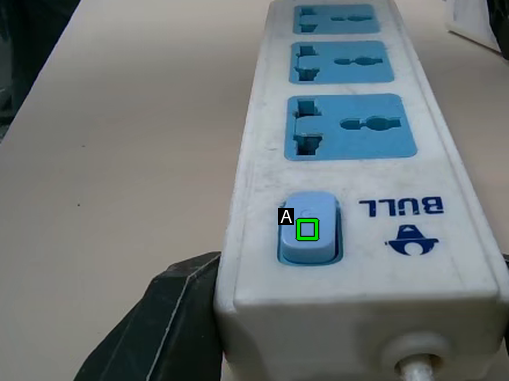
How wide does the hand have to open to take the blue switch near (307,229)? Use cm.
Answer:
About 1.1 cm
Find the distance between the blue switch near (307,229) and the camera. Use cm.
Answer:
About 8.4 cm
